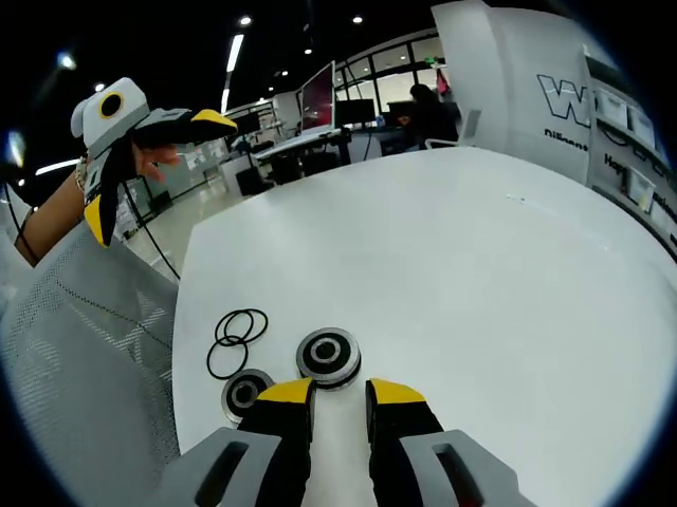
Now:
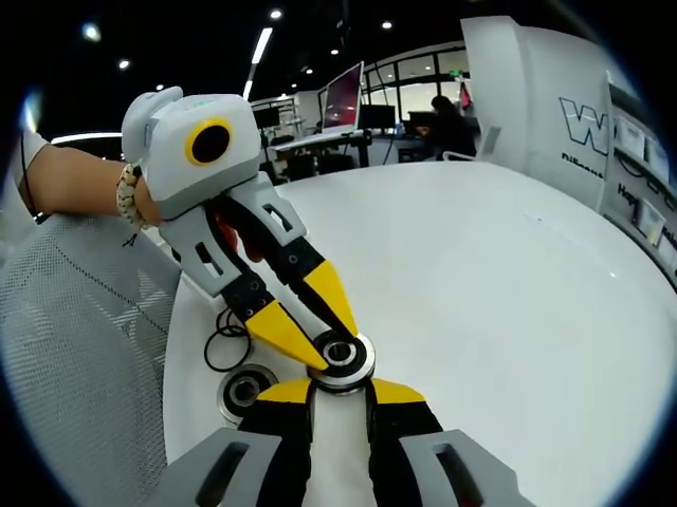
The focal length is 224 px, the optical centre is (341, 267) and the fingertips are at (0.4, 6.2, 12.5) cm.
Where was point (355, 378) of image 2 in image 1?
[342, 372]
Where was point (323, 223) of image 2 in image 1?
[310, 225]
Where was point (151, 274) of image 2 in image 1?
[150, 293]
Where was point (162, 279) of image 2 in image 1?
[160, 297]
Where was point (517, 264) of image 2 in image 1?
[502, 247]
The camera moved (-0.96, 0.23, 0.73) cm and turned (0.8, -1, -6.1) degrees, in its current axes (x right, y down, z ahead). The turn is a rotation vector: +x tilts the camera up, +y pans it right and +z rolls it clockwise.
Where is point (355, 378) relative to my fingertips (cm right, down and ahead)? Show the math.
In image 1: (342, 372)
Lens distortion: too large to triangulate
Depth ~ 11.2 cm
Right of the camera ~ 0.8 cm
Down from the camera ~ 6.1 cm
Offset = (right, down, depth) - fingertips = (0.8, 6.1, 11.2) - (0.4, 6.2, 12.5) = (0.4, -0.1, -1.3) cm
Between the fingers? yes
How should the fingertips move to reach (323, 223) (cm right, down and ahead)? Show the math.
In image 1: (310, 225)
Lens distortion: small
Corrected for the turn = (310, 225) rotated by (-0.8, 1, 6.1) degrees = (318, 225)
Parallax in x = 318 - 323 = -5 px, too small to triangulate
Depth ~ 31.3 cm
Right of the camera ~ -2.5 cm
Down from the camera ~ -6.3 cm
Offset = (right, down, depth) - fingertips = (-2.5, -6.3, 31.3) - (0.4, 6.2, 12.5) = (-2.9, -12.5, 18.8) cm
Between the fingers? no
